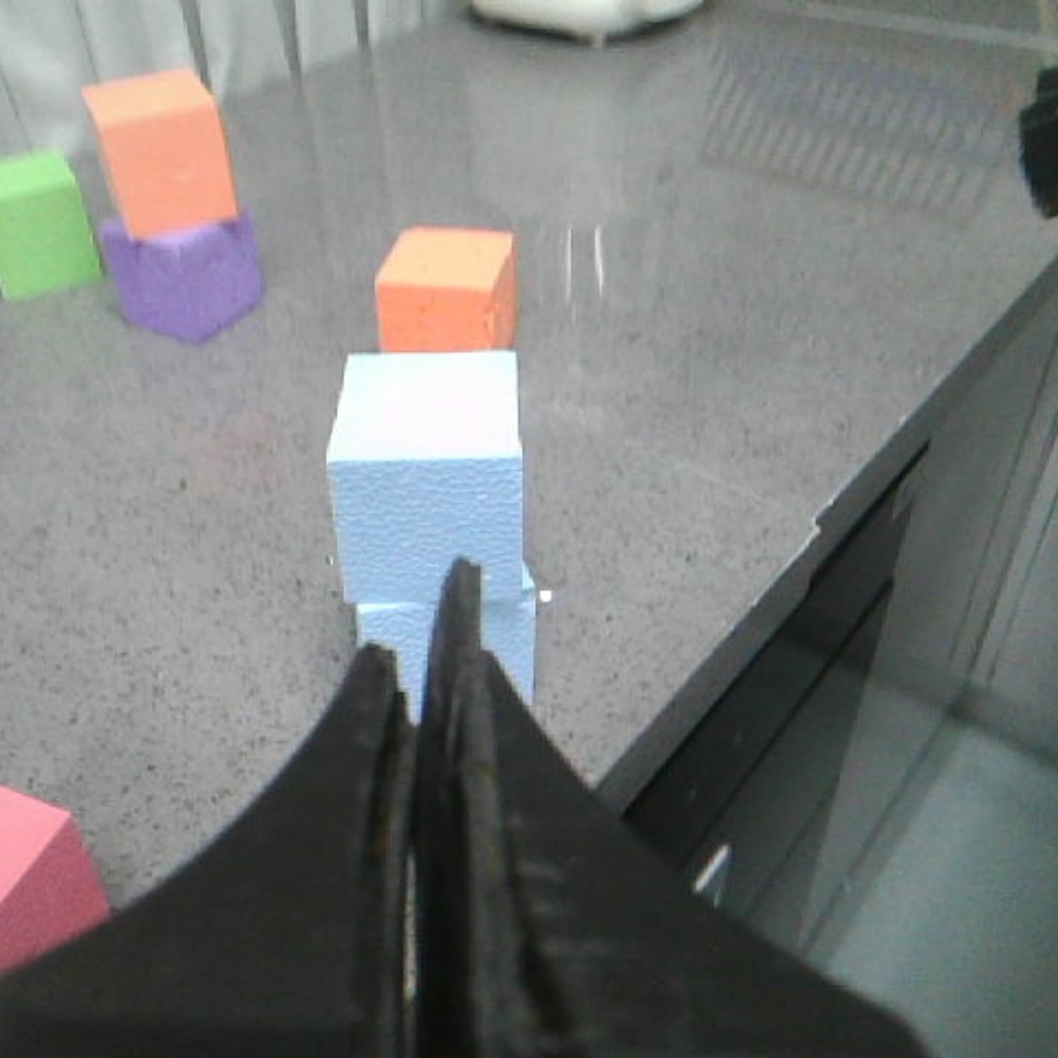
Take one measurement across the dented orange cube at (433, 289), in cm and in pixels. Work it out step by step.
Physical span ≈ 7.2 cm
Opposite edges: (378, 289), (514, 289)
Span in the image = 514 - 378 = 136 px
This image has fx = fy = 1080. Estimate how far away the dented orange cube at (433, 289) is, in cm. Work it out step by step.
Depth = focal length × physical span / span in the image = 1080 × 7.2 / 136 = 57.2 cm
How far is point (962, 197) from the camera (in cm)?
70.8
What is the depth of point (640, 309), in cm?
61.7
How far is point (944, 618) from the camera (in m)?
1.26
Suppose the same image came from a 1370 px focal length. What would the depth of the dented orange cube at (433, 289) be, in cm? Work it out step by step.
Depth = focal length × physical span / span in the image = 1370 × 7.2 / 136 = 72.5 cm
